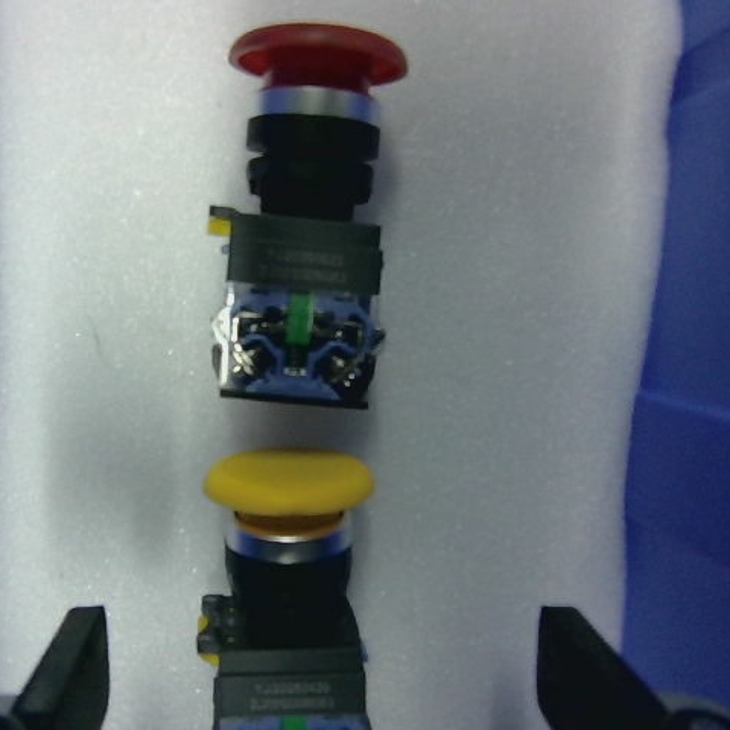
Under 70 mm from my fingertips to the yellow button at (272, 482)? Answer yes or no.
yes

